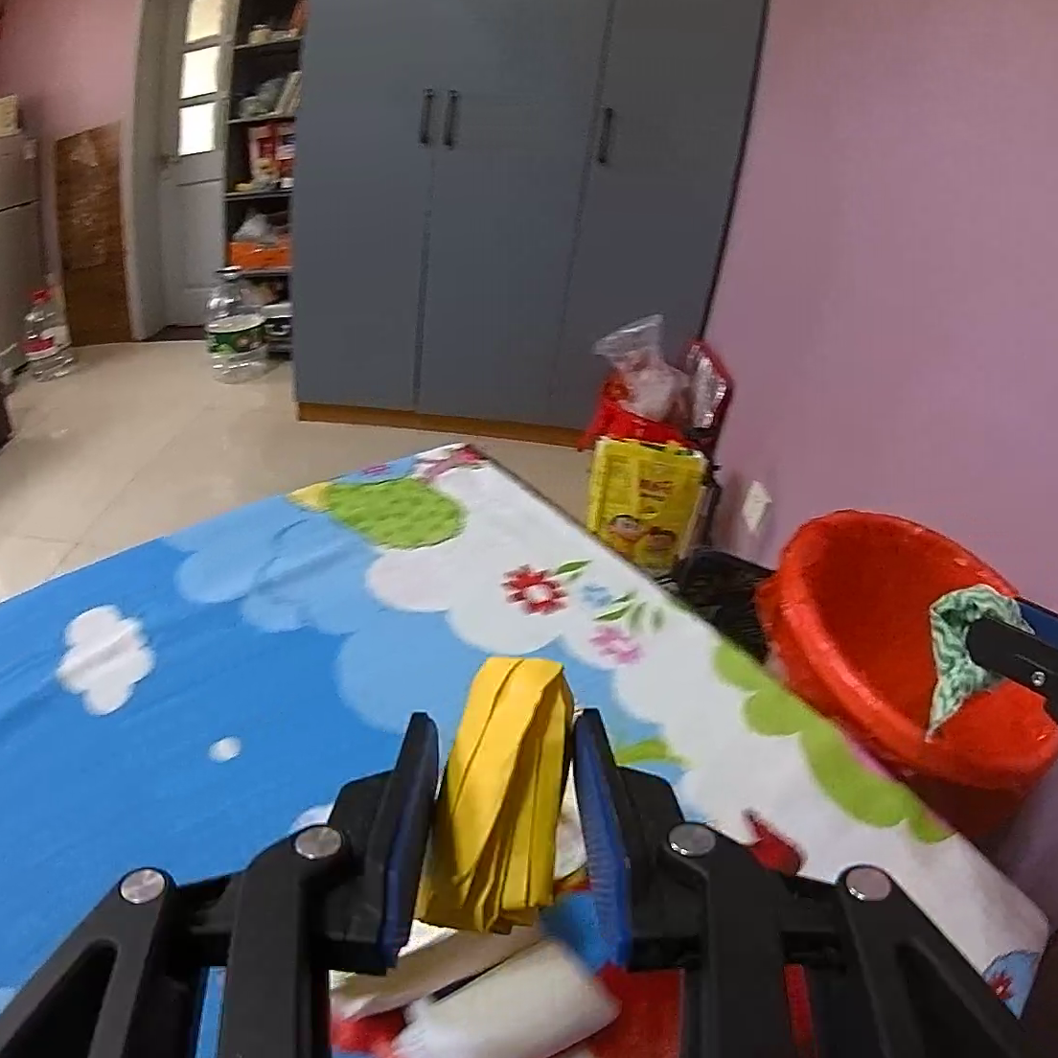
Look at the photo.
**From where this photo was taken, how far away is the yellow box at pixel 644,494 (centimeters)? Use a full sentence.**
Measured from the camera, the yellow box at pixel 644,494 is 120.9 centimeters away.

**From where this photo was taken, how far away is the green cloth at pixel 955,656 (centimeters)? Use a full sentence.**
Measured from the camera, the green cloth at pixel 955,656 is 18.0 centimeters away.

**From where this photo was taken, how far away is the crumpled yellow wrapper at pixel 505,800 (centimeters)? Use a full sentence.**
Measured from the camera, the crumpled yellow wrapper at pixel 505,800 is 10.1 centimeters away.

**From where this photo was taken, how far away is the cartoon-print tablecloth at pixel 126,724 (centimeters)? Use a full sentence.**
Measured from the camera, the cartoon-print tablecloth at pixel 126,724 is 25.5 centimeters away.

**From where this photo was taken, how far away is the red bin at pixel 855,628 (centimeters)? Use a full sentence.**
Measured from the camera, the red bin at pixel 855,628 is 48.0 centimeters away.

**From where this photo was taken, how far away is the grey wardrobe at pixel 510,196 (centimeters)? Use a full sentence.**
Measured from the camera, the grey wardrobe at pixel 510,196 is 131.2 centimeters away.

